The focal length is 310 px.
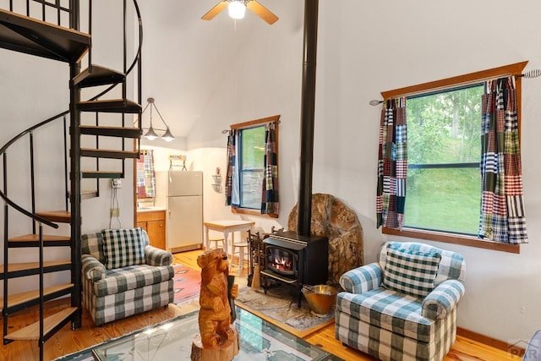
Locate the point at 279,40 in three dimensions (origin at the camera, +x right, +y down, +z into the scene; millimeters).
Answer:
(126, -1994, 4445)

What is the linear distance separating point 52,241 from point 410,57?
378cm

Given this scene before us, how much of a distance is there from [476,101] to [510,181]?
0.79 meters

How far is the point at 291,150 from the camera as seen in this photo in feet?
14.4

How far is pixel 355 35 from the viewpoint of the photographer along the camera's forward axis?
141 inches

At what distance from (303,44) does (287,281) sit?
9.36 ft

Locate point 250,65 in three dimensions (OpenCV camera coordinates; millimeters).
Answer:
(-314, -1819, 4949)

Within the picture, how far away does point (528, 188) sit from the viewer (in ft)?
8.13

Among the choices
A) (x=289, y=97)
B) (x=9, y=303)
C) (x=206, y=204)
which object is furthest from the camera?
(x=206, y=204)

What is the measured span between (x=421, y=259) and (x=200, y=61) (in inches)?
170

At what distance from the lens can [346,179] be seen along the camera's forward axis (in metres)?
3.69

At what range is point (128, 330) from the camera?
2822mm

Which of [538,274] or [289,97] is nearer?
[538,274]

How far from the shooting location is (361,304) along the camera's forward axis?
2459mm

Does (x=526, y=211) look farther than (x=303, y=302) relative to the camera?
No

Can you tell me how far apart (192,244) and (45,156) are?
3034 mm

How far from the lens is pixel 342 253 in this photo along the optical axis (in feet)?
11.6

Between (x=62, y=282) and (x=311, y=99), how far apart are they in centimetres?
348

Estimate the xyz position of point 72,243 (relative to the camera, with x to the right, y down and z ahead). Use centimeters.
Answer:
(-178, 57, 280)

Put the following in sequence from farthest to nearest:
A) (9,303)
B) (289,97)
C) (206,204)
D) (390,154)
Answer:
(206,204) → (289,97) → (390,154) → (9,303)

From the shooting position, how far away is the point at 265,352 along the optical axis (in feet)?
6.18

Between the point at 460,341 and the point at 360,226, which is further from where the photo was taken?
the point at 360,226

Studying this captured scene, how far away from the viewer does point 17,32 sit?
2145 mm
